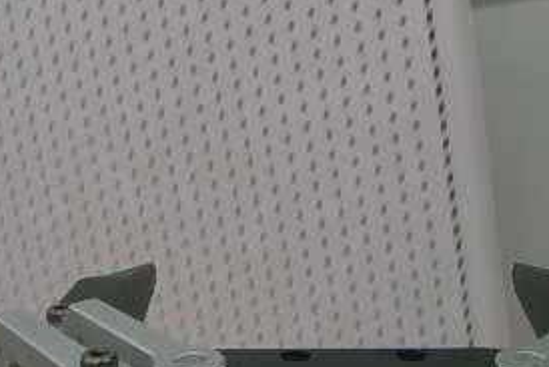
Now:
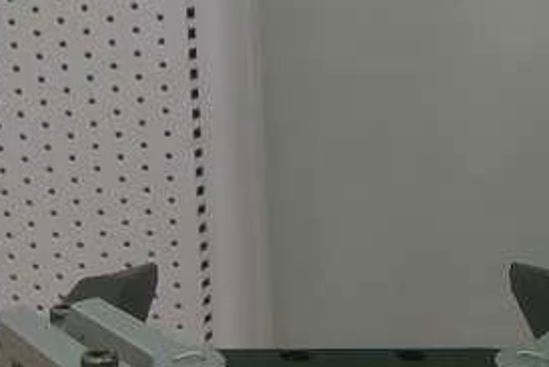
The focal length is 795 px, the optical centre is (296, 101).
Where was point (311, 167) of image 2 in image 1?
[531, 240]
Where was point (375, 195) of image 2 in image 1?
out of view
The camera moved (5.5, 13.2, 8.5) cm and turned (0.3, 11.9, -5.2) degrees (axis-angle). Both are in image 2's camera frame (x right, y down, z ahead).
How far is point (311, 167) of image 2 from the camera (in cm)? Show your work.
In image 1: (531, 240)
Lens distortion: small
Corrected for the turn = (531, 240) rotated by (-0.3, -11.9, 5.2) degrees = (347, 252)
Parallax in y = 252 - 167 = 85 px
Pixels from centre = 252 - 101 = 151 px
Depth = (focal length · move down - pixels from centre · move ahead) / parallax = (795 · 13.2 - 151 · 8.5) / 85 = (10494 - 1283.5) / 85 = 9210.5 / 85 = 108.4 cm
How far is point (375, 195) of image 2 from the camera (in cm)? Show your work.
In image 1: out of view, so can't triangulate
Depth by eye ≈ 108.7 cm
